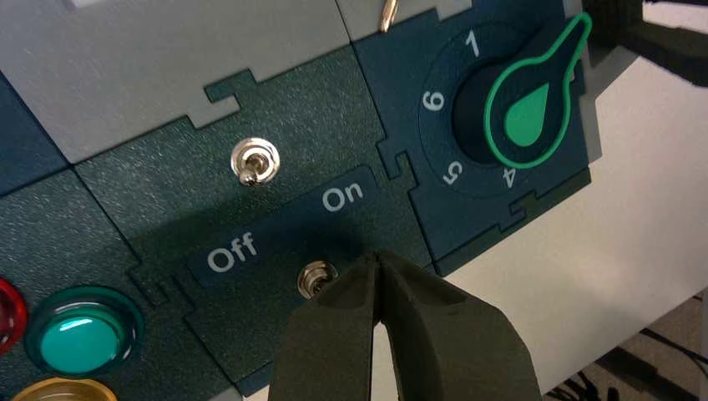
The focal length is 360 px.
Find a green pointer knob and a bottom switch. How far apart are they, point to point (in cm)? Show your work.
Green pointer knob: pixel (526, 108), depth ≈ 13.8 cm
Bottom switch: pixel (316, 276), depth ≈ 14.4 cm
Gap in the image plane ≈ 10.4 cm
Depth gap = 14.4 - 13.8 = 0.6 cm
Straight-line distance = √(gap in the image plane² + depth gap²) = √(10.4² + 0.6²) = 10.4 cm
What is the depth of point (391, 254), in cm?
12.9
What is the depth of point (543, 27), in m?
0.157
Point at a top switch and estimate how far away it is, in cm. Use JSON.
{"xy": [254, 160], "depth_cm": 12.8}
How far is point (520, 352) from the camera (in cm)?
7.0
